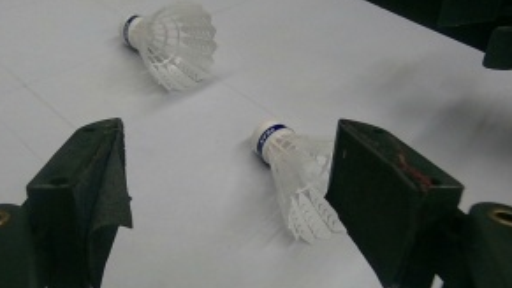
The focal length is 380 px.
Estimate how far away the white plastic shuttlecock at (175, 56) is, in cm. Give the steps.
True size ≈ 5.8 cm
Edge pixels: (161, 9), (185, 88)
Apparent size = √((185 − 161)² + (88 − 9)²) = 83 px
Depth = focal length × true size ÷ apparent size = 380 × 5.8 ÷ 83 = 26.6 cm
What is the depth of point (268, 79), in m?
0.32
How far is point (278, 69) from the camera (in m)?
0.33
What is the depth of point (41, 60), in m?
0.29
